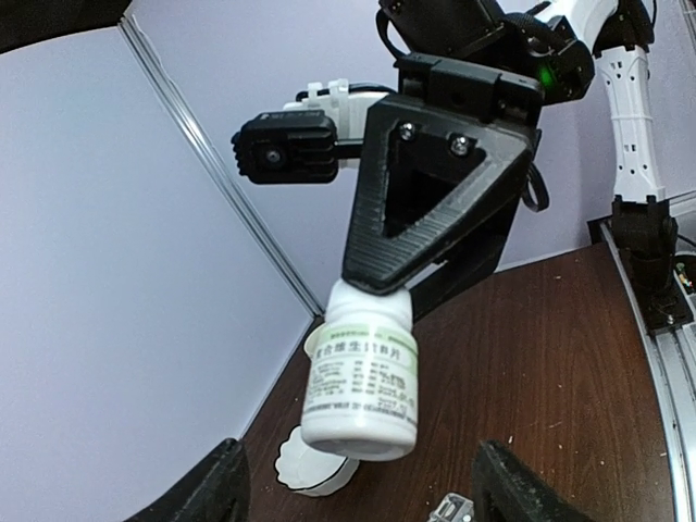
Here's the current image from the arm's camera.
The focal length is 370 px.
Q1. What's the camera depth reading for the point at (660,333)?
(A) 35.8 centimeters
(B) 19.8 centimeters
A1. (A) 35.8 centimeters

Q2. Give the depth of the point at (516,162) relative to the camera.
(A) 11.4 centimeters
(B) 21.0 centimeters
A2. (A) 11.4 centimeters

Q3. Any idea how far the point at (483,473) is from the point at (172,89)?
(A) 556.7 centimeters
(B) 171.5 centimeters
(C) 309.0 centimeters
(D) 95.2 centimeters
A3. (D) 95.2 centimeters

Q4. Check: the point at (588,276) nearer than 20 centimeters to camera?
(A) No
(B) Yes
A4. (A) No

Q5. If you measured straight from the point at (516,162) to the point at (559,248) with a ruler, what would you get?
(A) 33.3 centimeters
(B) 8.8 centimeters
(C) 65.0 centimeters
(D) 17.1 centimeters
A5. (C) 65.0 centimeters

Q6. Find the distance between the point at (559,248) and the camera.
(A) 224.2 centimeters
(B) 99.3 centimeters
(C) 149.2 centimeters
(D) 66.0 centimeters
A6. (D) 66.0 centimeters

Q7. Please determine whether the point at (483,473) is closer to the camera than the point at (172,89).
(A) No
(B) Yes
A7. (B) Yes

